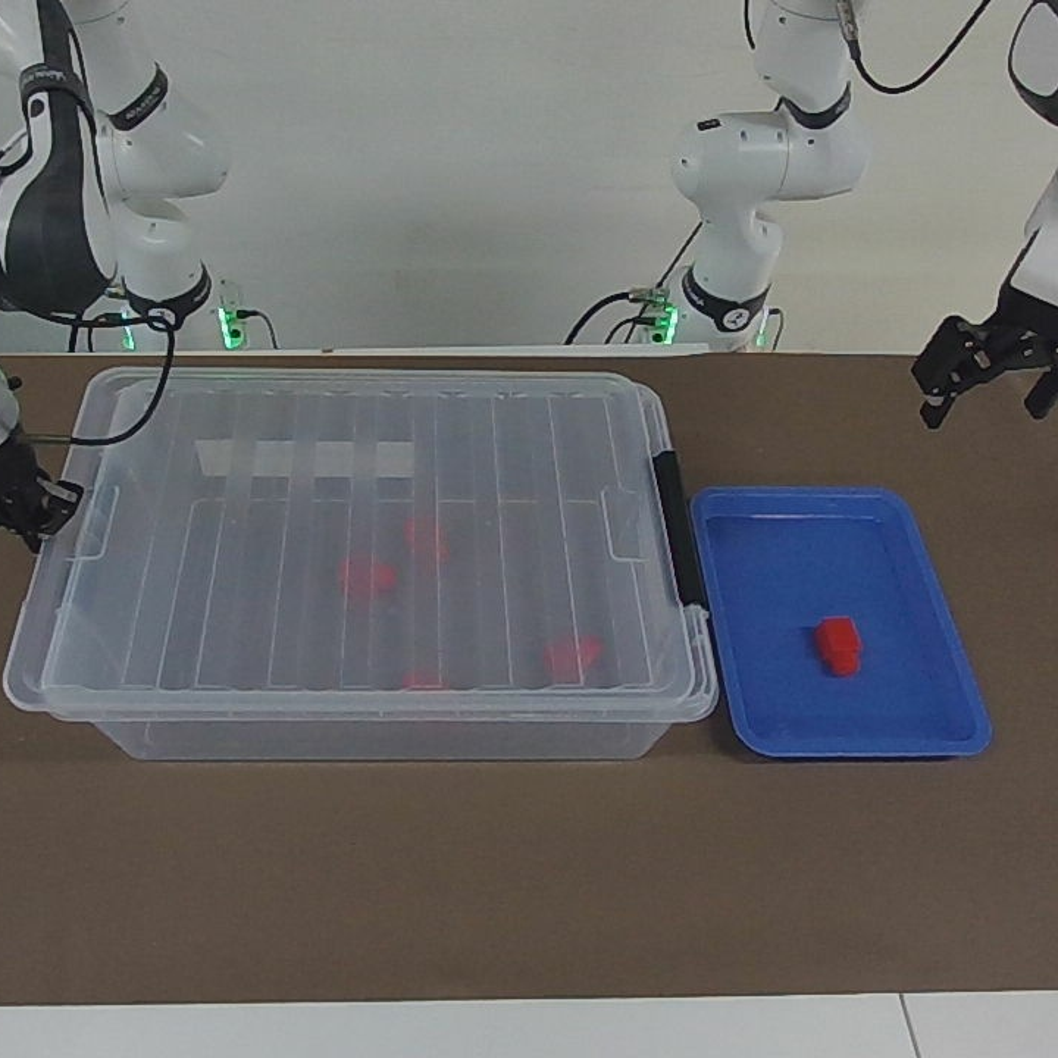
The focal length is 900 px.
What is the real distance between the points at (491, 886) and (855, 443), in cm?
73.5
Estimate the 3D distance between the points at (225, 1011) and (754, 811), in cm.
52.3
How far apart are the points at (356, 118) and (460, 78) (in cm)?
19.9
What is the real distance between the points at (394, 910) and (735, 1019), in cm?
31.0
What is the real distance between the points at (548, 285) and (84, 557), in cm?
135.7
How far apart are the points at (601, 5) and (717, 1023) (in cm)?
146.4
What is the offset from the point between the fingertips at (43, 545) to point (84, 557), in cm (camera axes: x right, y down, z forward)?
4.4, 1.1, -1.2
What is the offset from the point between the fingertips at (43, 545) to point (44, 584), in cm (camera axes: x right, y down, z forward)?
1.9, 3.4, -3.8
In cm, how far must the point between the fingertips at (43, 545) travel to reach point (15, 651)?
12.0
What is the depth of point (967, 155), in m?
1.728
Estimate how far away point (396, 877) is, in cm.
84.4
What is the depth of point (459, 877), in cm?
84.6
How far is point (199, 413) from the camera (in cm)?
94.0
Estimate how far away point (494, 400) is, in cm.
96.6
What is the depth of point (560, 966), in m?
0.802
